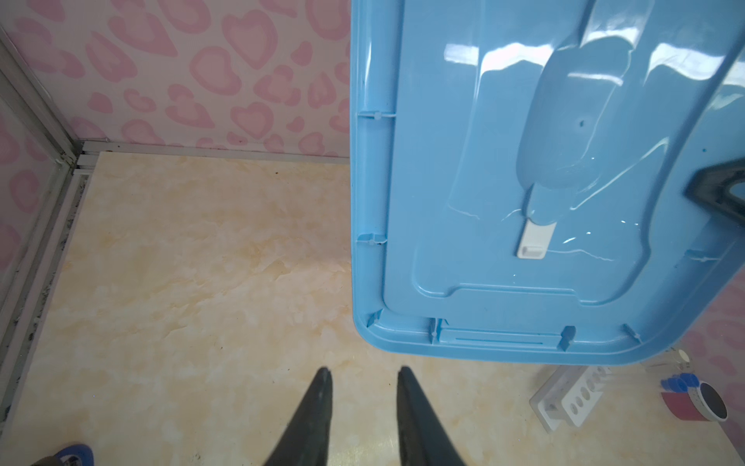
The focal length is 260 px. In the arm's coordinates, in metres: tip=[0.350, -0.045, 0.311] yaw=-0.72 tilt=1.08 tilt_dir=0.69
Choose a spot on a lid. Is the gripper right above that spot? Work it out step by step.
Lid: at (524, 161)
Going straight down, the gripper lands at: (291, 410)
Gap right in the image ≈ 0.090 m
Gap up in the image ≈ 0.105 m
Image right, in the arm's axes = (cos(yaw), sin(yaw)) = (cos(-0.72), sin(-0.72)) = (0.752, -0.659)
Image up, in the arm's axes = (-sin(yaw), cos(yaw)) = (0.659, 0.752)
Move = gap right × image right + gap up × image up = 0.090 × (0.752, -0.659) + 0.105 × (0.659, 0.752) = (0.137, 0.020) m
New position = tip + move = (0.350, -0.045) + (0.137, 0.020) = (0.487, -0.025) m
Length of the move = √(0.137² + 0.020²) = 0.138 m
Lined up (within 0.02 m)? 0.138 ≥ 0.02, so no
